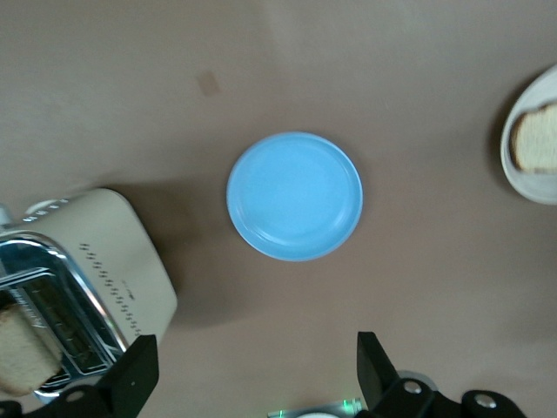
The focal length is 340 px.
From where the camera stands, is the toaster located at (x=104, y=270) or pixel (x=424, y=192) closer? The toaster located at (x=104, y=270).
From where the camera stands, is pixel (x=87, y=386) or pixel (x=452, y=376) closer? Pixel (x=87, y=386).
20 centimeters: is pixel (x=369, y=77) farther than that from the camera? Yep.
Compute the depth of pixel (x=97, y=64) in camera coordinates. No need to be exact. About 45 centimeters.
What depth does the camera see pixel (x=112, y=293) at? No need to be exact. About 41 centimeters.
